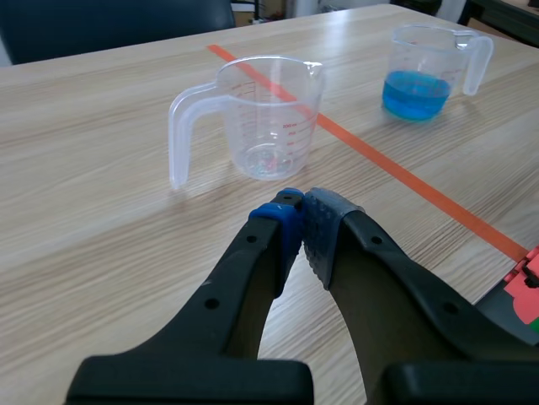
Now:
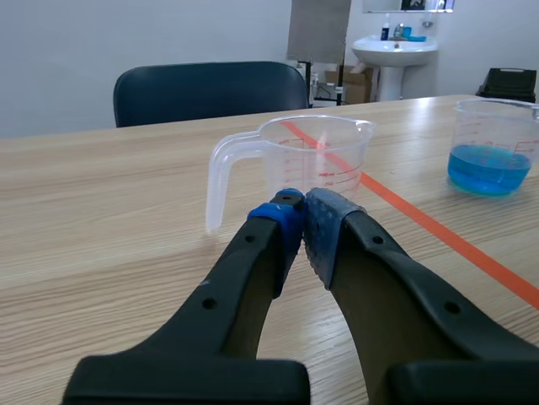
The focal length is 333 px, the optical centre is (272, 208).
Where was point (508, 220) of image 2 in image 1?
[433, 144]
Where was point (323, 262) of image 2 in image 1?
on the gripper
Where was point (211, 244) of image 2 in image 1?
[182, 200]
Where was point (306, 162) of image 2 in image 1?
[269, 115]
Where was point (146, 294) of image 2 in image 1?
[135, 261]
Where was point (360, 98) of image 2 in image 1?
[277, 2]
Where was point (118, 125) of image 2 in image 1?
[13, 61]
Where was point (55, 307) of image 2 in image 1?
[47, 290]
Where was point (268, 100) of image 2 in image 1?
[188, 18]
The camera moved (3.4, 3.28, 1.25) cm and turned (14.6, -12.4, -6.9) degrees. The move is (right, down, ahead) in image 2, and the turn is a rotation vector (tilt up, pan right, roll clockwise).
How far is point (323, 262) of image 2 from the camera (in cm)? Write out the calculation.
In image 1: it moves with the camera, so can't triangulate
Estimated depth ≈ 11.4 cm
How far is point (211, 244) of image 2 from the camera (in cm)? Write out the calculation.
In image 1: (182, 200)
Lens distortion: small
Corrected for the turn = (182, 200) rotated by (-14.6, 12.4, 6.9) degrees = (252, 279)
Shift in x = 252 − 211 = 41 px
Pixels from centre = 252 − 272 = -20 px
Depth = (focal length × move right − pixels from centre × move ahead) / shift = (333 × 3.4 − (-20) × 1.25) / 41 = (1132.2 − (-25)) / 41 = 1157.2 / 41 = 28.2 cm
